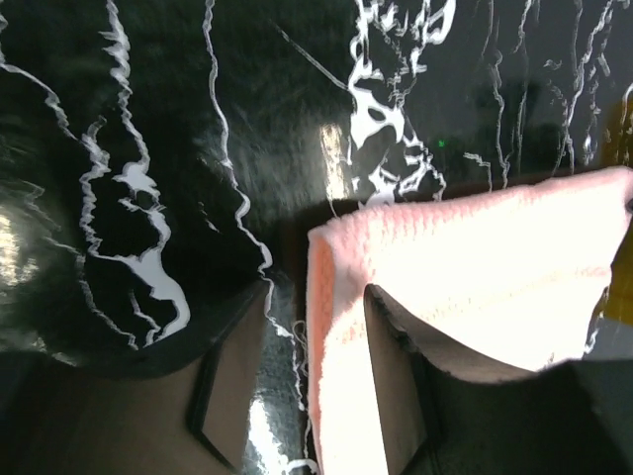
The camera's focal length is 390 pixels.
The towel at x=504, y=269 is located 12 centimeters from the end effector's fingertips.
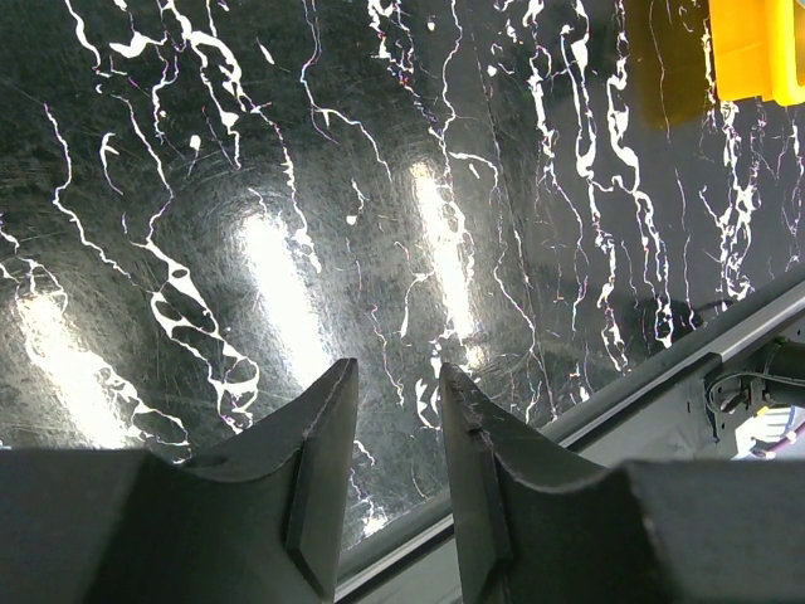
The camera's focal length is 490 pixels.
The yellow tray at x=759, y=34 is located 41 centimeters from the end effector's fingertips.
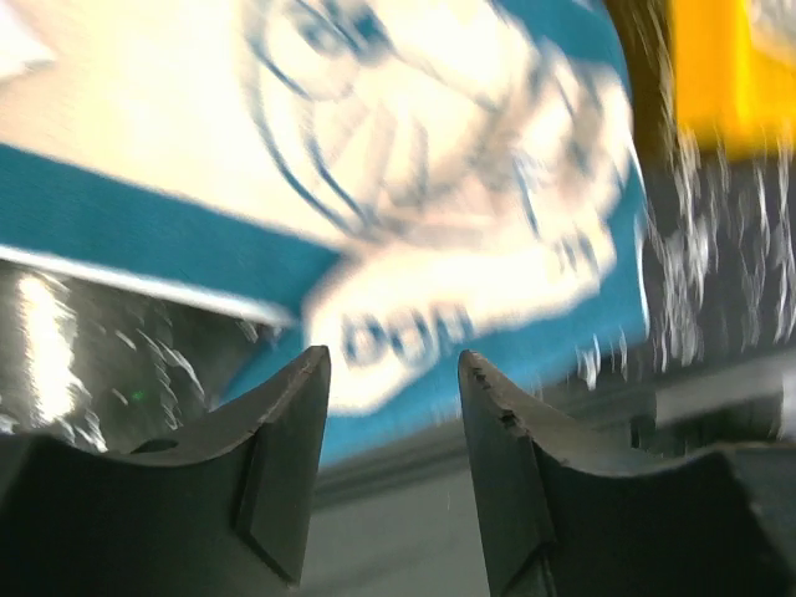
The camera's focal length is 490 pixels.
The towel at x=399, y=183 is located 19 centimeters from the end effector's fingertips.
